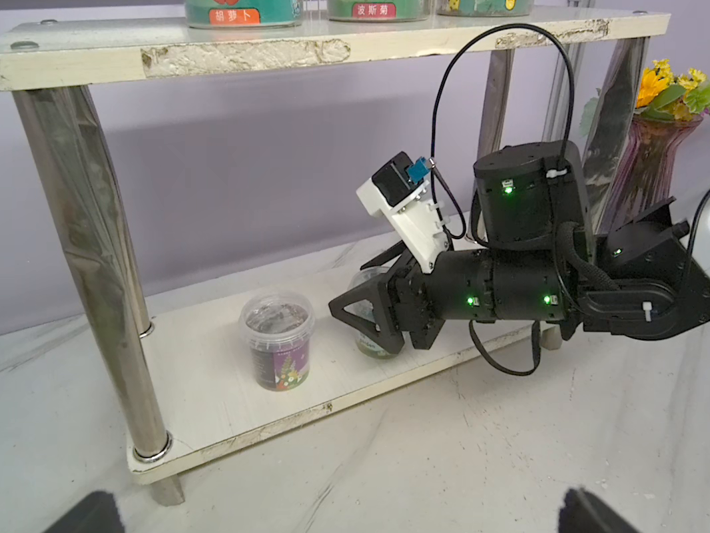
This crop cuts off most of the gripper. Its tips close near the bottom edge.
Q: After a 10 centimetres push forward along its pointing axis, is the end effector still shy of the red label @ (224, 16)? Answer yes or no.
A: yes
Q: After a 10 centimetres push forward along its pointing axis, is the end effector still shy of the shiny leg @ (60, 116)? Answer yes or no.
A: yes
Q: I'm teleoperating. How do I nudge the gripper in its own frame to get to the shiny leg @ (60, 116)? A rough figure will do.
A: left 15 centimetres / up 5 centimetres / forward 18 centimetres
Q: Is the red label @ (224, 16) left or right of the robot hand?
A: left
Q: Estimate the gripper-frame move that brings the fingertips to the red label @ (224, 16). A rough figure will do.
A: left 8 centimetres / up 9 centimetres / forward 26 centimetres
